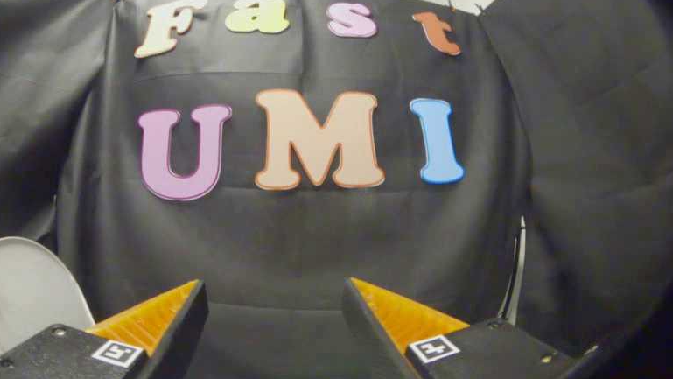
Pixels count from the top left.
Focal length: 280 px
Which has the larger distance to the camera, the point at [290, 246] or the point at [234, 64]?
The point at [234, 64].
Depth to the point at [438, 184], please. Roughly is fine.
783 mm.
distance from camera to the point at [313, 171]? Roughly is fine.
719 mm.
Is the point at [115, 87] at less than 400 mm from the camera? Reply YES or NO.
NO.
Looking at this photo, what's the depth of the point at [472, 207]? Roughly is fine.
772 mm.
